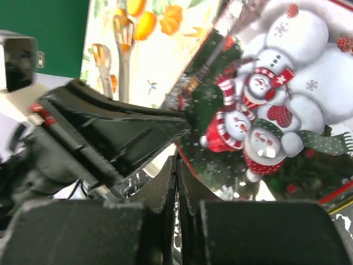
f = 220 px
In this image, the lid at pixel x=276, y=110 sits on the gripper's right.
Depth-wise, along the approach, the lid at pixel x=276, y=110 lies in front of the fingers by 3.2 centimeters.
